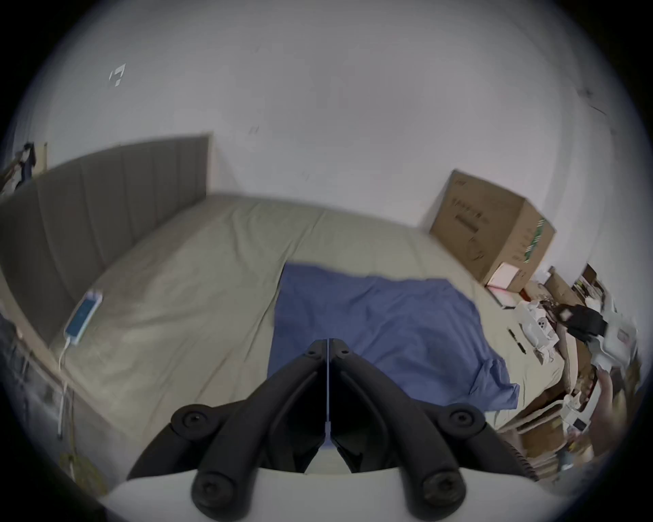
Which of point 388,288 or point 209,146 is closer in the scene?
point 388,288

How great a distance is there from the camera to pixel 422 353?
1.241 ft

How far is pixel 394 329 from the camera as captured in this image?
0.43 meters

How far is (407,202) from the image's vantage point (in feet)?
3.79

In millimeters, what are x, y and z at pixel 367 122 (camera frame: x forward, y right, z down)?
(876, 224, -775)

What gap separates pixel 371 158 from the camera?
99.5 centimetres

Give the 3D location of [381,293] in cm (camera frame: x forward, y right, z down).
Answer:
(52.6, 15.3, 8.8)

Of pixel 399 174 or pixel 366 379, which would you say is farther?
pixel 399 174

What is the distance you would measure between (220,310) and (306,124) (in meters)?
0.99

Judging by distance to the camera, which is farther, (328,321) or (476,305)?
(476,305)

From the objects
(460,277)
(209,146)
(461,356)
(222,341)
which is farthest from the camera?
(209,146)

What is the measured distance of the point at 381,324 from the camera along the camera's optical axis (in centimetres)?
43.1

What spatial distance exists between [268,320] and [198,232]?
0.46 m

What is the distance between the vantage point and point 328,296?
472 millimetres

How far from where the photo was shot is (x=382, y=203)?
115.8 cm

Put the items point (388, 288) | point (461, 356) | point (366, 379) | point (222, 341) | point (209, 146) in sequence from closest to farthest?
point (366, 379), point (222, 341), point (461, 356), point (388, 288), point (209, 146)

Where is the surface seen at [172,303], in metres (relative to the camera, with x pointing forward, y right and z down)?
(0.332, -0.338, 0.093)

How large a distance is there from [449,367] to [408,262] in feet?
1.52

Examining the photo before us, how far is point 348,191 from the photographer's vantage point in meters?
1.10

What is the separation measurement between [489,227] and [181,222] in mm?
1422

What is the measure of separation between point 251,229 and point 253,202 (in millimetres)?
339

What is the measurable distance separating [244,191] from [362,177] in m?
0.71

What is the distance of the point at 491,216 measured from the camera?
73.3cm
